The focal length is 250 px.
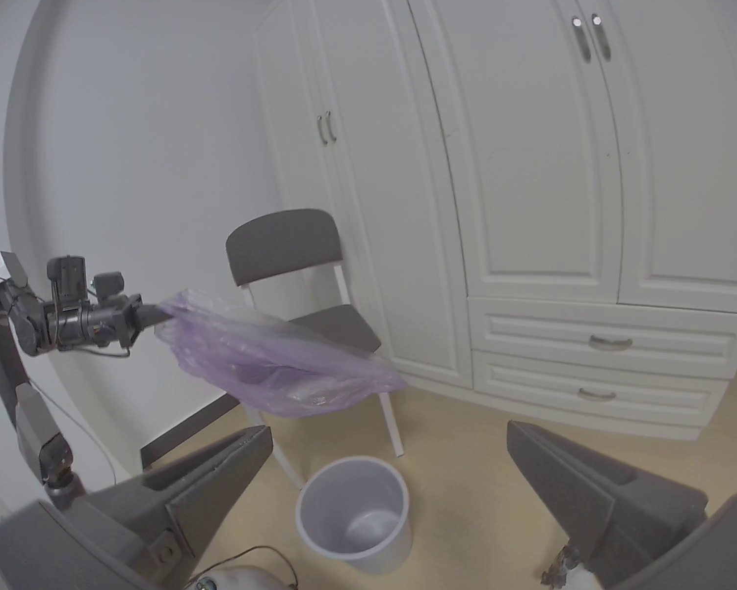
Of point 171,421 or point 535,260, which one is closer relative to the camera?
point 535,260

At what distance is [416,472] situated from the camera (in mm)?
660

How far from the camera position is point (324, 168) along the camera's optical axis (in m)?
0.872

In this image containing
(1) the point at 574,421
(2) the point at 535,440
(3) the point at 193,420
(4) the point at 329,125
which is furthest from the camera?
(3) the point at 193,420

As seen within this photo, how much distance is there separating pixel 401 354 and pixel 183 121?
4.470 feet

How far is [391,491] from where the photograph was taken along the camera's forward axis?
0.476m

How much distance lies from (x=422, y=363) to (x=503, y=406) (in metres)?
0.334

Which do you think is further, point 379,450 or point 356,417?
point 356,417

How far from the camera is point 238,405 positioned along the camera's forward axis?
3.845 ft

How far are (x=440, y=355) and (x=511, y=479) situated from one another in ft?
1.500

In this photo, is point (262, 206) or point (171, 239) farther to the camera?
point (262, 206)

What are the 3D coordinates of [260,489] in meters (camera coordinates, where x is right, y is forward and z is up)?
(-0.374, 0.689, -0.648)

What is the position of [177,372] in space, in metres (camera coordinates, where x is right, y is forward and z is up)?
(-0.858, 0.959, -0.337)

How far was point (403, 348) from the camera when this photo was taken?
971mm

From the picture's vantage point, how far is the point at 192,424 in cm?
99.1

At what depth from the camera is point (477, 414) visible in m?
0.806

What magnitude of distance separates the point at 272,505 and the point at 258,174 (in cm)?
133.2

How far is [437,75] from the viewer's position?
0.507 m

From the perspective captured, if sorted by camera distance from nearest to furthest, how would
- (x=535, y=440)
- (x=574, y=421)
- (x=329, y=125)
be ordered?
(x=535, y=440) < (x=574, y=421) < (x=329, y=125)

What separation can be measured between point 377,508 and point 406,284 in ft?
2.208

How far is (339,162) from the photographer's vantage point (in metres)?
0.816

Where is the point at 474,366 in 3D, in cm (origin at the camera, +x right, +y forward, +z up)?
(35.1, 78.5, -23.7)

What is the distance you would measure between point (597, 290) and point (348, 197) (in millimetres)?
791
